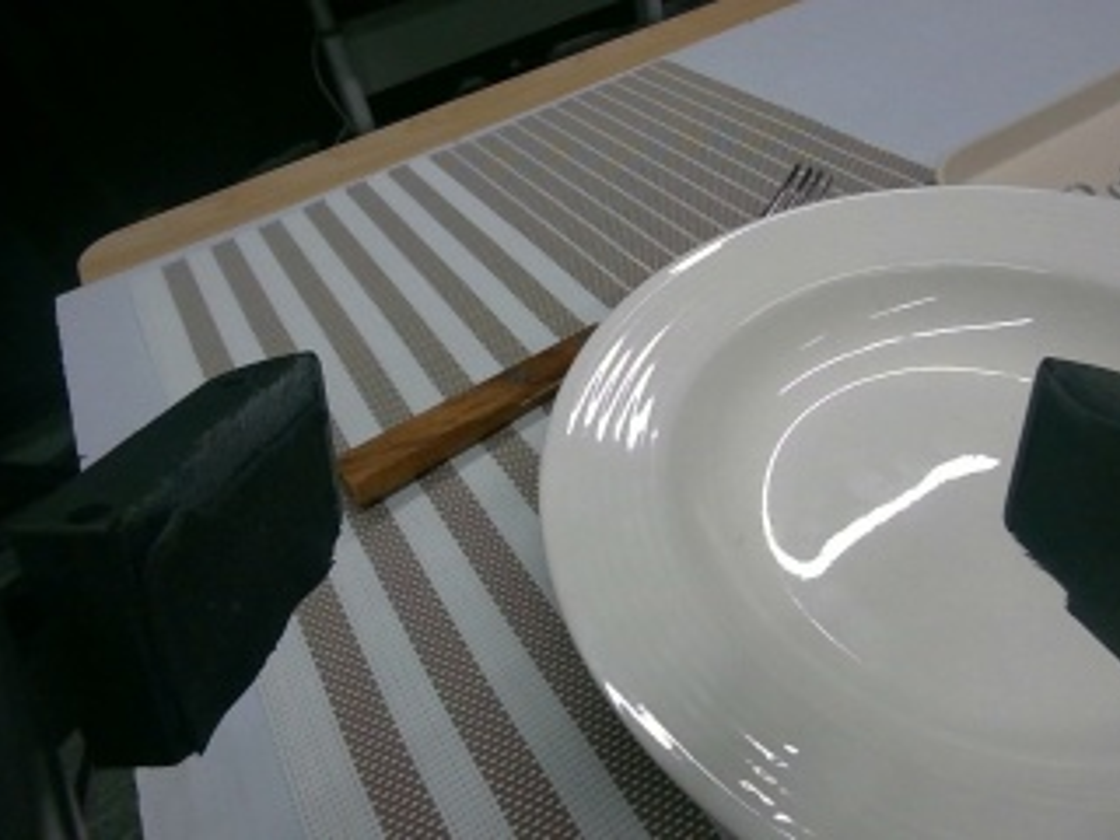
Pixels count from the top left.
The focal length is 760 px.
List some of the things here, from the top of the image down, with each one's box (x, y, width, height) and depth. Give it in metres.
1. striped placemat: [133, 60, 798, 780]; 0.180 m
2. wooden handled fork: [336, 164, 497, 344]; 0.216 m

